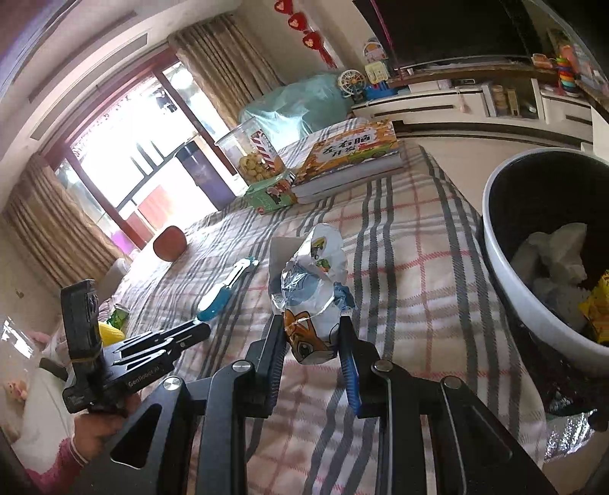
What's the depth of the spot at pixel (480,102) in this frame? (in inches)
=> 34.7 in.
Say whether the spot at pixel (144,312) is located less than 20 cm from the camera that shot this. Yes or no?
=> No.
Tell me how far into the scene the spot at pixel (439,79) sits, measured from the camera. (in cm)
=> 98.9 cm.
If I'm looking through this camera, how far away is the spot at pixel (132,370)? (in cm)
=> 12.7 cm.
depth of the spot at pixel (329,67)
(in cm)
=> 168.8 cm.
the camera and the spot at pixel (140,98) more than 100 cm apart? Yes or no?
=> Yes.
